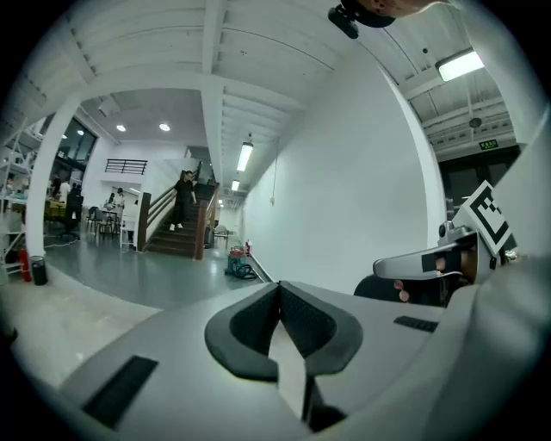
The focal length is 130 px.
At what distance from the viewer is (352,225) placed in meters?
0.735

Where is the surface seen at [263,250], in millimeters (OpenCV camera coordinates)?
(-233, 592, 2341)

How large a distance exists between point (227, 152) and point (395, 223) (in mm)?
3351

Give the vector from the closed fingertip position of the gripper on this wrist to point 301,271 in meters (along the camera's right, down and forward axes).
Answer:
(0.229, 0.453, 1.050)

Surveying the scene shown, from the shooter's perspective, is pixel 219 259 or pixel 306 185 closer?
pixel 306 185

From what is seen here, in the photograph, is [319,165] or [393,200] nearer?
[393,200]

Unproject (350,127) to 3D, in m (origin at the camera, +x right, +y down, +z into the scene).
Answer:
(0.542, -0.659, 0.761)

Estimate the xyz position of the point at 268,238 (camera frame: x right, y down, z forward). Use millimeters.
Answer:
(-143, 344, 2198)

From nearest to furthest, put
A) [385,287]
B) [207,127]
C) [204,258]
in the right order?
[385,287], [207,127], [204,258]

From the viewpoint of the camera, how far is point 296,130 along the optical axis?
160.7 centimetres

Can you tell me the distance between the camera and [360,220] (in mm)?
687

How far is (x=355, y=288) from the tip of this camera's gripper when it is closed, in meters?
0.771

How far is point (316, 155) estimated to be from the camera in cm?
115.4

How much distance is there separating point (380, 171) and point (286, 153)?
153.6cm

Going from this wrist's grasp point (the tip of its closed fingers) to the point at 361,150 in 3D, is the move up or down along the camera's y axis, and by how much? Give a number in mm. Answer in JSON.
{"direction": "up", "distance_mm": 488}

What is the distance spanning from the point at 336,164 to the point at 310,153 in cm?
44.1

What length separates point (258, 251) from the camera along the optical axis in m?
2.638

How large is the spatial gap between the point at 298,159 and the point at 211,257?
2749mm

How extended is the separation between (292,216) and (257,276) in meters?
1.214

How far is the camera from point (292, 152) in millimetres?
1666

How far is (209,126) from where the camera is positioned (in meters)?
1.732

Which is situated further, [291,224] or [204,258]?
[204,258]

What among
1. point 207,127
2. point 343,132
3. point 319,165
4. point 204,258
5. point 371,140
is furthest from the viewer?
point 204,258

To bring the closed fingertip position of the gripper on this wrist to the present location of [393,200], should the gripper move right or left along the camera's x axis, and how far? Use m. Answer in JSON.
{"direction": "right", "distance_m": 0.561}

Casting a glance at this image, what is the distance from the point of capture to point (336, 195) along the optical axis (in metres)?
0.892

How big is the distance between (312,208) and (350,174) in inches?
18.38

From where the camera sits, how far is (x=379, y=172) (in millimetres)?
581
